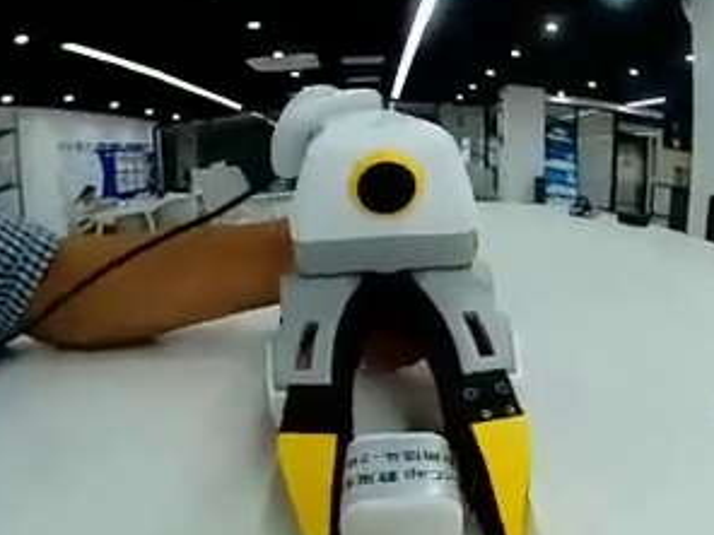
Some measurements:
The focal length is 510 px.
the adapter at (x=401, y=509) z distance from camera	0.13 m
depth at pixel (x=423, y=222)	0.21 m
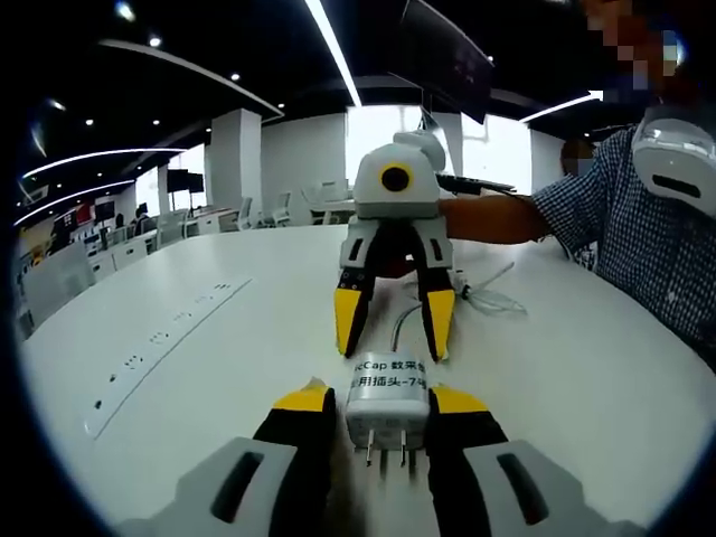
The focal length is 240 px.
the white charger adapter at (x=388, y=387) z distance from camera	0.09 m
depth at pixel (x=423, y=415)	0.08 m
